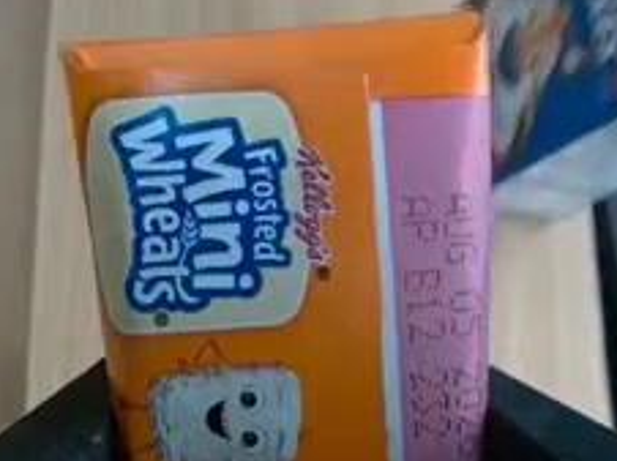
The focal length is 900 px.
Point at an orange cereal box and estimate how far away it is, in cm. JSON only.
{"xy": [282, 145], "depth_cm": 8.5}
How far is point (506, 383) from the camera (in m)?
0.10
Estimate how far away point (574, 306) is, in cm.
31.2
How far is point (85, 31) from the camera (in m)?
0.29
